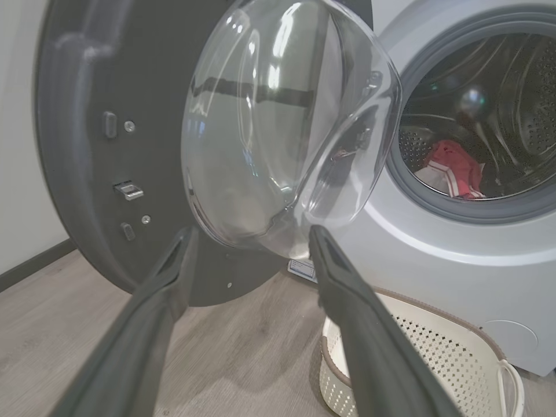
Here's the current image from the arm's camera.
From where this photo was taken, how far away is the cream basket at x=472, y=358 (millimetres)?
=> Its depth is about 546mm.
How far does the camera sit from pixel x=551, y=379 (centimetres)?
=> Looks like 62.8cm.
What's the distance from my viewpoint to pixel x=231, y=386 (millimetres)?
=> About 564mm from the camera.
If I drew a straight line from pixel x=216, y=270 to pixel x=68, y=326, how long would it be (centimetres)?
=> Looks like 61.5cm.
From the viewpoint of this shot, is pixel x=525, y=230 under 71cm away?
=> yes
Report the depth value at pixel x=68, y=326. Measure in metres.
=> 0.682m.
